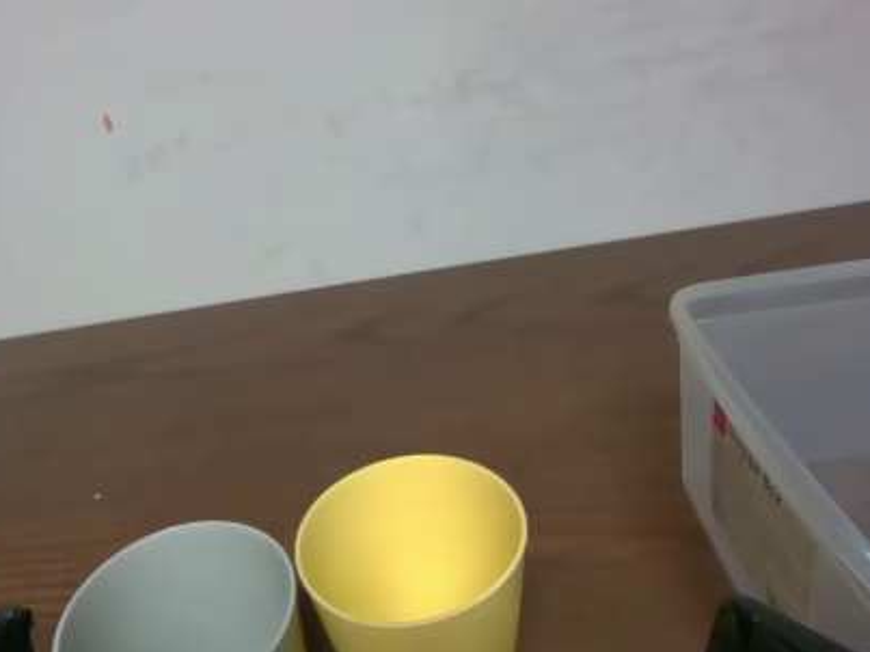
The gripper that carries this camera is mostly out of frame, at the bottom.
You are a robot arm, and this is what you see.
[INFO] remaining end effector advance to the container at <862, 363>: 21 cm
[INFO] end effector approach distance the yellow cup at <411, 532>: 15 cm
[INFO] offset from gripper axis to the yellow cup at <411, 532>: 2 cm to the right / 10 cm down
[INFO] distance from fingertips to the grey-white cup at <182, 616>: 19 cm
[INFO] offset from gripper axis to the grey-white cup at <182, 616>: 7 cm to the left / 12 cm down
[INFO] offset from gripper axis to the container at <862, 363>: 22 cm to the right / 5 cm down
